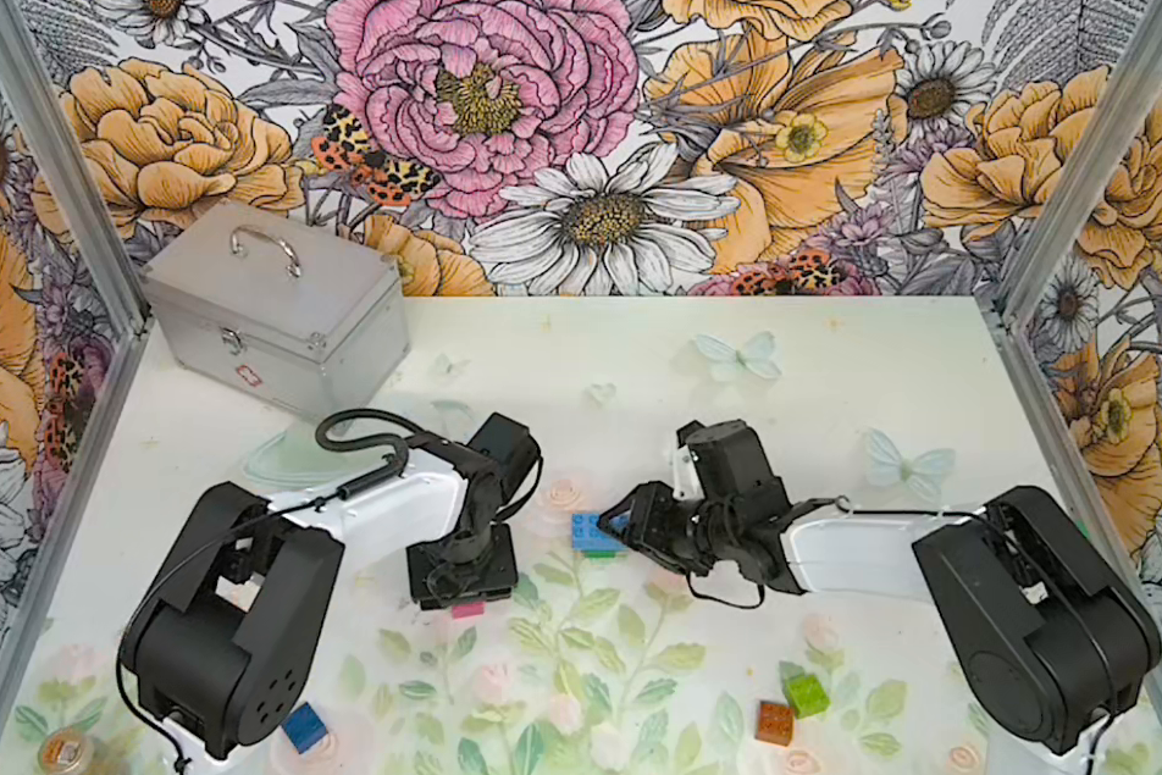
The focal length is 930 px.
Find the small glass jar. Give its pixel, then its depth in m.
(93, 774), 0.808 m
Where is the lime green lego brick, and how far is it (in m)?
(807, 693), 0.890 m
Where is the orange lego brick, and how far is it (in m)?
(774, 724), 0.869 m
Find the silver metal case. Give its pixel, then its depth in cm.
(274, 308), 102.8 cm
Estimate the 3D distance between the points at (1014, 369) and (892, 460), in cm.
26.8
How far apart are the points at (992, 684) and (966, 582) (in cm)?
6.5
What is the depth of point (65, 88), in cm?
102.7
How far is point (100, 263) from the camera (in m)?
1.181
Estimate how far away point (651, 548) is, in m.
0.897
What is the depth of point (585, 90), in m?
1.029
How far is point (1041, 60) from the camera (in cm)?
101.1
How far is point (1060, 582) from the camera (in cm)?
57.4
